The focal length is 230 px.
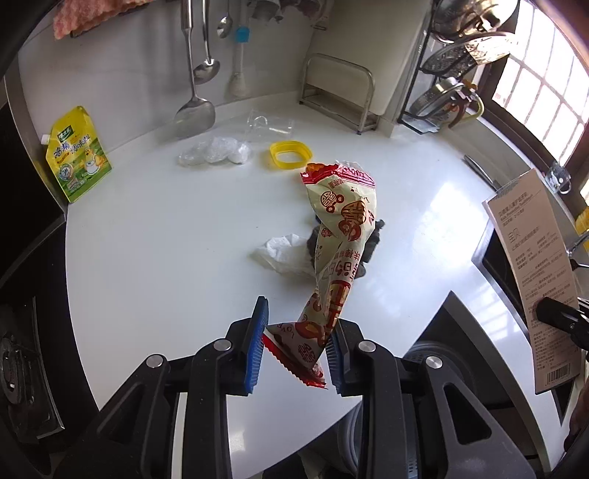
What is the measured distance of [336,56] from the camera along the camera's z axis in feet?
1.294

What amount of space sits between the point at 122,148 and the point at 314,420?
0.574 meters

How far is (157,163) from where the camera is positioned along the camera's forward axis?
0.368 metres

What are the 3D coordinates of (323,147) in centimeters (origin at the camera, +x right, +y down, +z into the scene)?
(6.1, -20.2, 43.1)

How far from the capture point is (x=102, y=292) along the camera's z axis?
220 millimetres

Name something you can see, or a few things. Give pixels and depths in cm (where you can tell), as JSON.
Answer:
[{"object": "clear cup", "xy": [271, 125]}, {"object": "white counter", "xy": [166, 239], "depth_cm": 27.7}, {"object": "yellow lid ring", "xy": [290, 154]}, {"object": "grey cloth", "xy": [372, 243]}, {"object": "white tissue", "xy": [284, 254], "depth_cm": 27.6}, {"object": "yellow seasoning pouch", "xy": [79, 154]}]

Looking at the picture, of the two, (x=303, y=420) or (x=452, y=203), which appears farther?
(x=452, y=203)

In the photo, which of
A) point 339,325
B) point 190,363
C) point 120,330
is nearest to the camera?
point 190,363

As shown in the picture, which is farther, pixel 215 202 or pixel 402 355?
pixel 215 202

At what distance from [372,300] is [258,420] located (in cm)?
18.9

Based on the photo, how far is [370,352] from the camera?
0.074 metres

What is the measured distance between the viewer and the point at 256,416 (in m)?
0.175

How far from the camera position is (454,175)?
46.0 cm

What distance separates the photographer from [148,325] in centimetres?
21.1

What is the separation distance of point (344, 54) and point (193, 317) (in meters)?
0.596

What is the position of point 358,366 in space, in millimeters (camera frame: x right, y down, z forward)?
(24, 44, 72)

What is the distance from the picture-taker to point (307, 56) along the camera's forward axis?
17.43 inches

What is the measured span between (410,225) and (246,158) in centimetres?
30.9
